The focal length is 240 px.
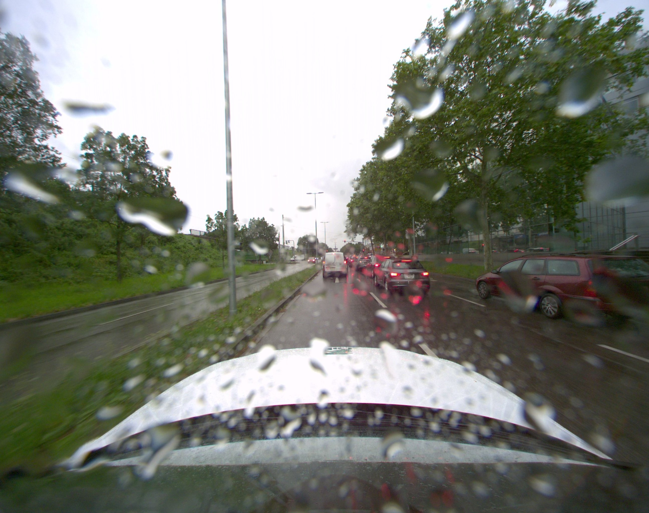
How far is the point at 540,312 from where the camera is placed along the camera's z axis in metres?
5.99

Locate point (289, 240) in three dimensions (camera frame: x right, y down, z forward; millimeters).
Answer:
(-11472, -4233, 71150)

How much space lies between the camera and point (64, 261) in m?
16.8

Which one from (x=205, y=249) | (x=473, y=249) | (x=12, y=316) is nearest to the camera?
(x=12, y=316)

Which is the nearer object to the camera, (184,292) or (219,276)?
(184,292)

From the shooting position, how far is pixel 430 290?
927 centimetres

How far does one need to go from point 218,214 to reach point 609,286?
107 feet

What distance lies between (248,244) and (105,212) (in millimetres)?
32868

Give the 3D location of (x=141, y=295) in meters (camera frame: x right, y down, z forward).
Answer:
(-9.41, 1.99, 12.19)

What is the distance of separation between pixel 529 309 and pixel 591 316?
5.15ft

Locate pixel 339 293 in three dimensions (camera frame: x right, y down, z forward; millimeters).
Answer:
(747, 2643, 16966)

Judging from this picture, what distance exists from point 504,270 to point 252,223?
42348 millimetres

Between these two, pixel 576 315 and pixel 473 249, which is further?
pixel 473 249

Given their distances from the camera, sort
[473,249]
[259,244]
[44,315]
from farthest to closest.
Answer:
[259,244]
[473,249]
[44,315]

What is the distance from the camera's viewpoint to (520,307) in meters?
6.68

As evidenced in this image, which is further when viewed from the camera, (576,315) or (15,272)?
(15,272)

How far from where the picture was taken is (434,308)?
8.72 m

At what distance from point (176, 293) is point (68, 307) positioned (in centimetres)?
575

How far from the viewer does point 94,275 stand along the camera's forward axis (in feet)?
54.9

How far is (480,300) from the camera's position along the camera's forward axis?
7.93m

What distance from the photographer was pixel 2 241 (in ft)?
51.3

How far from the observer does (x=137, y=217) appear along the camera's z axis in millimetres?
16110

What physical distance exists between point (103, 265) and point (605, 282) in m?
27.9
